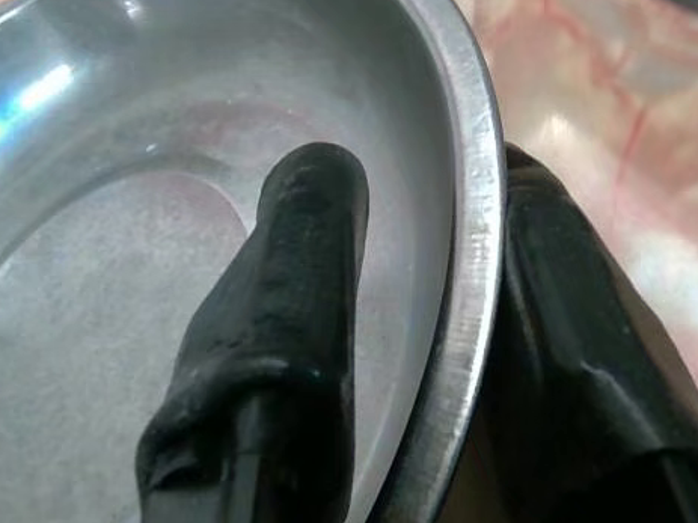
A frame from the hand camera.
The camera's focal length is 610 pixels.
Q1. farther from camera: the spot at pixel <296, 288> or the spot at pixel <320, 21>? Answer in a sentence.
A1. It's the spot at pixel <320, 21>.

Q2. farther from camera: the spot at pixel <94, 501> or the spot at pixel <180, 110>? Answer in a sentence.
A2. It's the spot at pixel <180, 110>.

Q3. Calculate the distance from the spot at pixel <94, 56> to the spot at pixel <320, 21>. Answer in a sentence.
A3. I get 7.7 centimetres.

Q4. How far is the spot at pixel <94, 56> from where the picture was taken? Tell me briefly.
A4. Estimated at 17.4 centimetres.

